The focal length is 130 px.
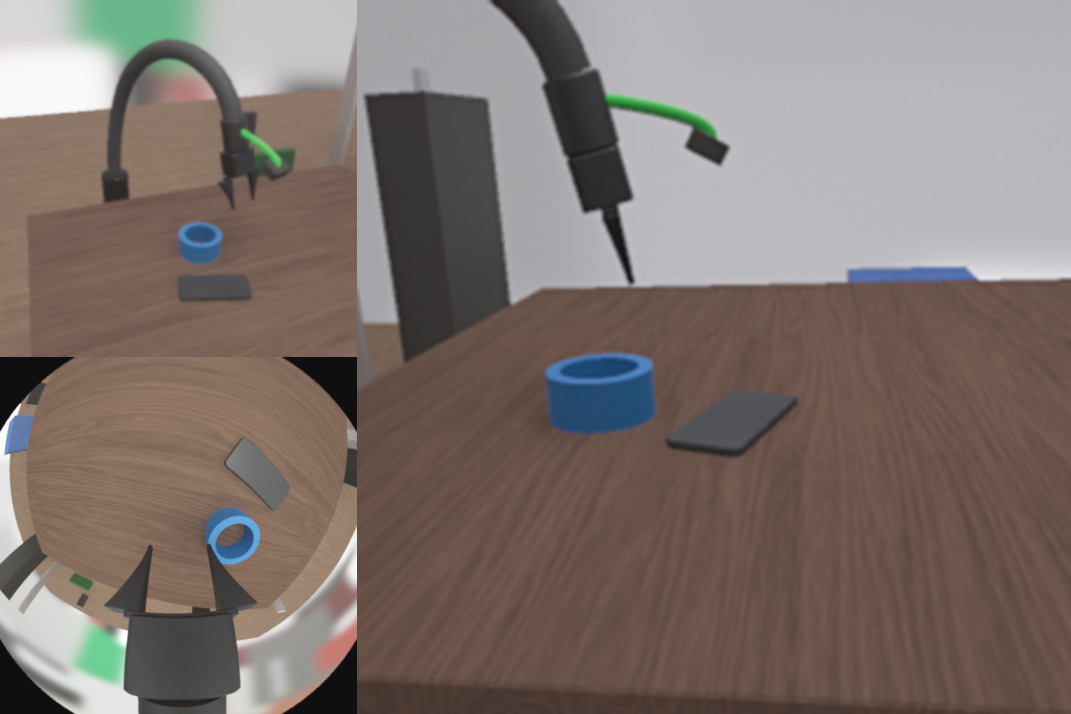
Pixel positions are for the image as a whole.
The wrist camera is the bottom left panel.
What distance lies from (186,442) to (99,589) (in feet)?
8.776

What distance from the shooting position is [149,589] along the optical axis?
37.1 cm

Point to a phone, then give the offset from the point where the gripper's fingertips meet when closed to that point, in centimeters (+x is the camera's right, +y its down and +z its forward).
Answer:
(257, 473), offset (14.6, -12.7, 4.5)

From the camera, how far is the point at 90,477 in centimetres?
21.3

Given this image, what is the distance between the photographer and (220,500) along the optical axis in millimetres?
228

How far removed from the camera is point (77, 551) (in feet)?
1.053

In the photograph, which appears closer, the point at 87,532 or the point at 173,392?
the point at 173,392

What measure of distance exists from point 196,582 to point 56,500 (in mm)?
474

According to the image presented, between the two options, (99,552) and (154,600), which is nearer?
(99,552)

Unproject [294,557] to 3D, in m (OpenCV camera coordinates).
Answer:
(0.365, 0.069, 0.284)

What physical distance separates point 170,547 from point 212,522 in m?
0.113

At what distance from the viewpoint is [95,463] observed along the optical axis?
19.8 centimetres

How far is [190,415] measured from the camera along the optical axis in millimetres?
153

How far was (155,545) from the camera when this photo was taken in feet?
0.938

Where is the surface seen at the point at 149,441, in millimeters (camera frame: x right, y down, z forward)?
(-52, -167, 181)

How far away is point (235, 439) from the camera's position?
16.7 centimetres

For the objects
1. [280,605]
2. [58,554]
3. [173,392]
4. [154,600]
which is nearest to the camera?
[173,392]

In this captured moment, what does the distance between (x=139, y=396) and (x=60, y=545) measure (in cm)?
49.0
